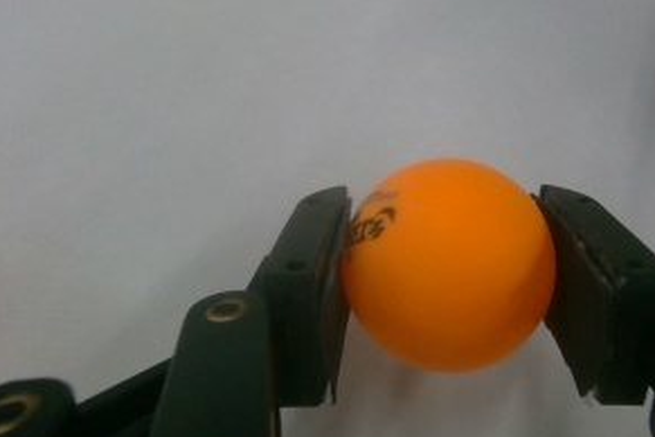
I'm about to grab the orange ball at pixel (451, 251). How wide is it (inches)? 1.3 in
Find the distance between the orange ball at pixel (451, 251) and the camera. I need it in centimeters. 6.9 cm
